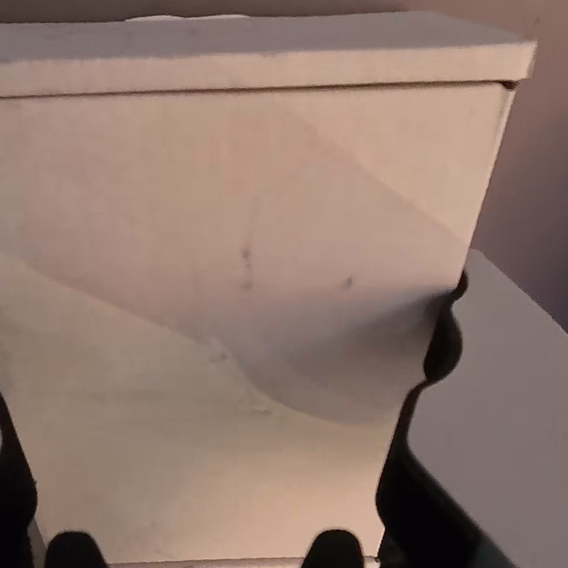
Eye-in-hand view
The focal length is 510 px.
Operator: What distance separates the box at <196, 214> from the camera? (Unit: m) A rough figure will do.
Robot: 0.09 meters or so.
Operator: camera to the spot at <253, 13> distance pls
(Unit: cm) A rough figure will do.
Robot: The depth is 12 centimeters.
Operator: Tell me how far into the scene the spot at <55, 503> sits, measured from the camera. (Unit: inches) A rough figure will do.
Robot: Somewhere near 6 inches.
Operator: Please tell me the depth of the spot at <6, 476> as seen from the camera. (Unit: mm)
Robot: Somewhere near 66 millimeters.
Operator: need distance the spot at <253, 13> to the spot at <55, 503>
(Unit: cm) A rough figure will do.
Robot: Approximately 14 centimeters.
